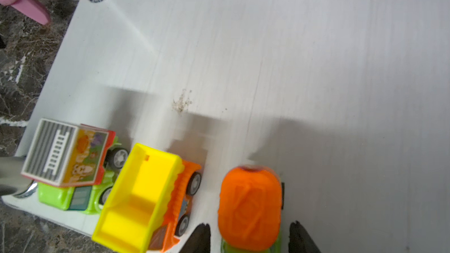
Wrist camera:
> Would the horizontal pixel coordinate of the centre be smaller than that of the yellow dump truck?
No
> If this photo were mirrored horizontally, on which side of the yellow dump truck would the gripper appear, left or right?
Left
